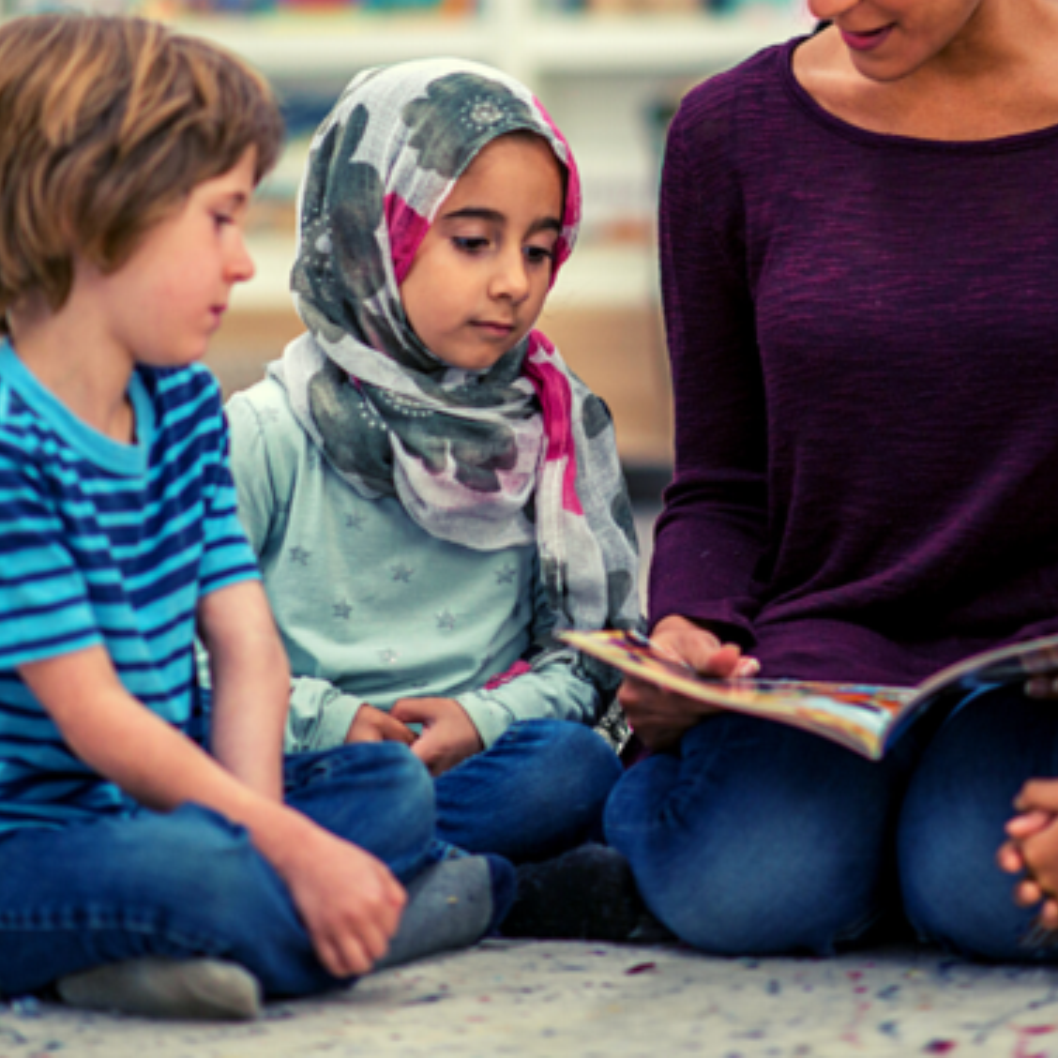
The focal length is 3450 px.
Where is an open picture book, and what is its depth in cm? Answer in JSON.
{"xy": [904, 702], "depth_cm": 206.8}
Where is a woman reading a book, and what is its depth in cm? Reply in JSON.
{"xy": [944, 364], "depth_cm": 227.5}
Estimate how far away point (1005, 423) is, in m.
2.271
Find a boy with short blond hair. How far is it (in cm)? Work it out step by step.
Pixel: (99, 589)
Edge pixels: (66, 15), (133, 1011)
Size in the image = sqrt((133 - 66)^2 + (1011 - 15)^2) = 998 px
True size: about 61.7 cm
Distance = focal length * true size / size in the image = 3450 * 61.7 / 998 = 213.3 cm
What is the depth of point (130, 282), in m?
2.143
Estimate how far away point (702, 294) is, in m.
2.399
